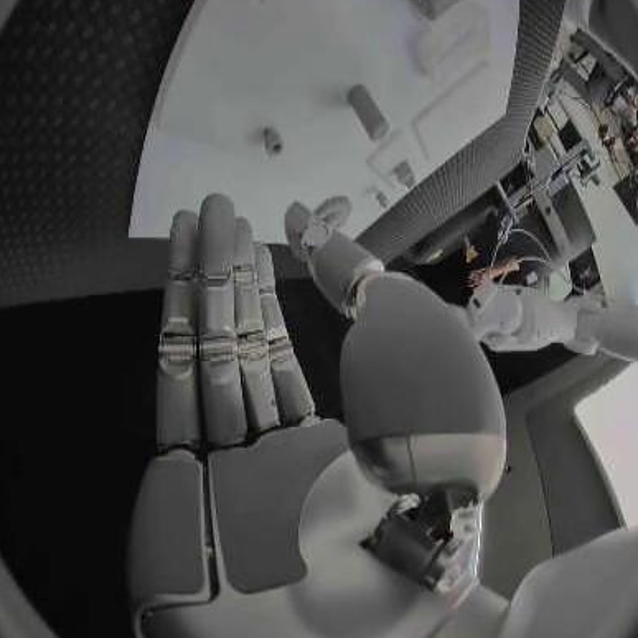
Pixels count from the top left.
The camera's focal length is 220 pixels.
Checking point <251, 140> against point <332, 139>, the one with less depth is point <251, 140>.
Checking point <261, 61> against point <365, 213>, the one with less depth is point <261, 61>.
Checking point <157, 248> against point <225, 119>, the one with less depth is point <225, 119>.
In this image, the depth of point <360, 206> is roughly 33 cm.
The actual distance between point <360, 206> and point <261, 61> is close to 26 cm.
